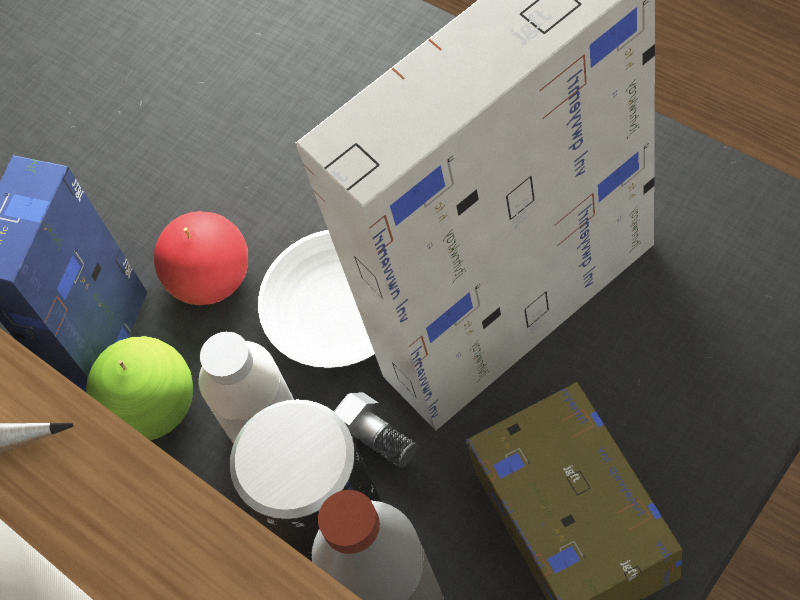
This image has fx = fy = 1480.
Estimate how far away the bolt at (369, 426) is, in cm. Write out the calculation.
Actual size: about 5.8 cm
Edge pixels: (343, 399), (405, 464)
Size in pixels = sqrt((405 - 343)^2 + (464 - 399)^2) = 90 px
Depth = focal length * actual size / size in pixels = 1480 * 5.8 / 90 = 95.4 cm
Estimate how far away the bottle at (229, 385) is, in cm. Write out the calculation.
Actual size: about 4.9 cm
Edge pixels: (206, 401), (271, 357)
Size in pixels = sqrt((271 - 206)^2 + (401 - 357)^2) = 78 px
Depth = focal length * actual size / size in pixels = 1480 * 4.9 / 78 = 93.0 cm
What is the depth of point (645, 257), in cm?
100.9
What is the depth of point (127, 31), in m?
1.171
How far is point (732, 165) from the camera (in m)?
1.032
